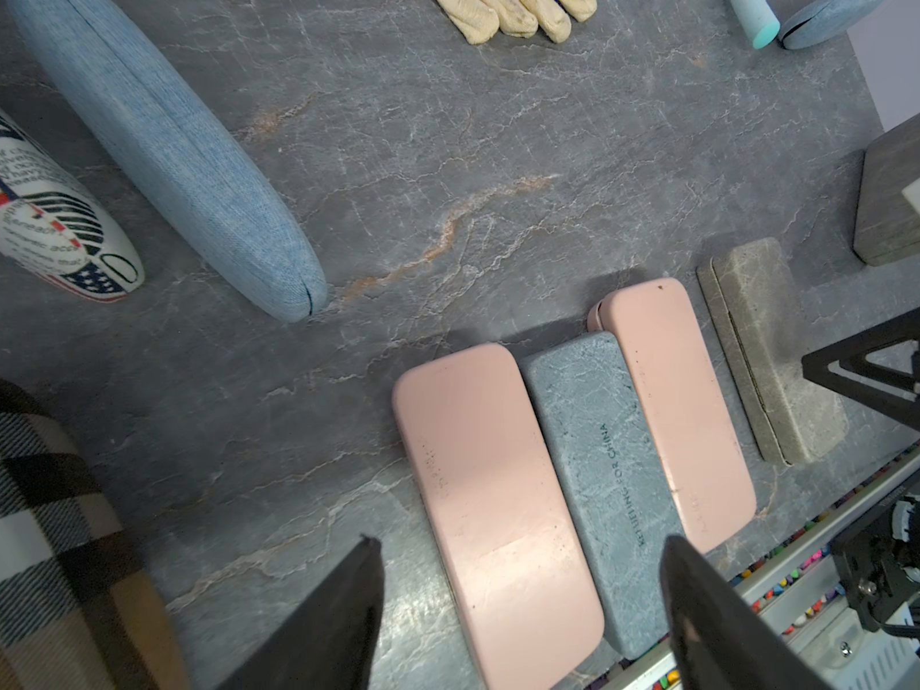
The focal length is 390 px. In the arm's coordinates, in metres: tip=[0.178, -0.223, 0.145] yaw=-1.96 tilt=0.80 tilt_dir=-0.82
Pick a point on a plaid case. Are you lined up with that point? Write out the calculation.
Plaid case: pixel (62, 621)
Spot straight below the gripper: (431, 502)
Gap right in the image ≈ -0.115 m
Gap up in the image ≈ -0.023 m
Image right, in the arm's axes = (cos(yaw), sin(yaw)) = (cos(-1.96), sin(-1.96)) = (-0.379, -0.925)
Image up, in the arm's axes = (-sin(yaw), cos(yaw)) = (0.925, -0.379)
Move = gap right · image right + gap up · image up = -0.115 · (-0.379, -0.925) + (-0.023) · (0.925, -0.379) = (0.022, 0.115) m
Goal = tip + move = (0.178, -0.223) + (0.022, 0.115) = (0.200, -0.108) m
Length of the move = √(0.022² + 0.115²) = 0.117 m
Lined up (within 0.02 m)? 0.117 ≥ 0.02, so no
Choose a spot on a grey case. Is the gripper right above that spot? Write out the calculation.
Grey case: pixel (607, 463)
Spot straight below the gripper: (431, 502)
Gap right in the image ≈ 0.097 m
Gap up in the image ≈ 0.014 m
Image right, in the arm's axes = (cos(yaw), sin(yaw)) = (cos(-1.96), sin(-1.96)) = (-0.379, -0.925)
Image up, in the arm's axes = (-sin(yaw), cos(yaw)) = (0.925, -0.379)
Move = gap right · image right + gap up · image up = 0.097 · (-0.379, -0.925) + 0.014 · (0.925, -0.379) = (-0.024, -0.095) m
Goal = tip + move = (0.178, -0.223) + (-0.024, -0.095) = (0.154, -0.318) m
Length of the move = √((-0.024)² + (-0.095)²) = 0.098 m
Lined up (within 0.02 m)? 0.098 ≥ 0.02, so no
